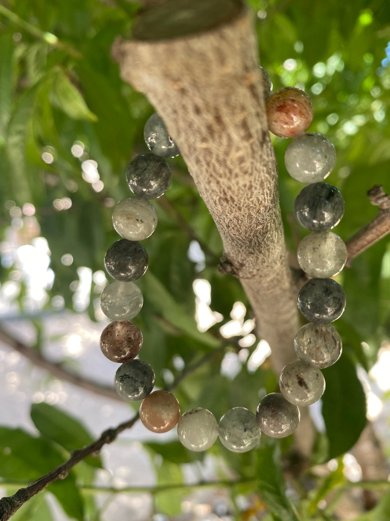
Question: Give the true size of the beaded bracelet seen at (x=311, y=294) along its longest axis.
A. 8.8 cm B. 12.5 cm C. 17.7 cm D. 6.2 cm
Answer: D.

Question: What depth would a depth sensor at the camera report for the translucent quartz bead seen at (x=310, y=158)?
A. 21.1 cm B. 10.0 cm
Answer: B.

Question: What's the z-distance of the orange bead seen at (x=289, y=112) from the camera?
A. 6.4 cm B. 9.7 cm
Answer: B.

